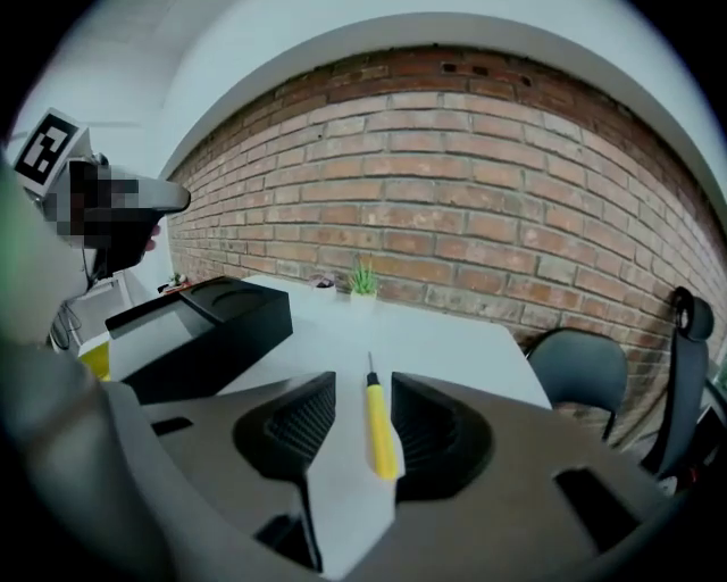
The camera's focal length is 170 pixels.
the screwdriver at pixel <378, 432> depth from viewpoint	13.2 centimetres
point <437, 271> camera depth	36.3 centimetres
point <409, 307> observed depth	40.7 centimetres
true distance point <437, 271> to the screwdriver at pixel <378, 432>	32.7 centimetres
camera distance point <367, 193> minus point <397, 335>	7.7 centimetres
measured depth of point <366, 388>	18.8 centimetres
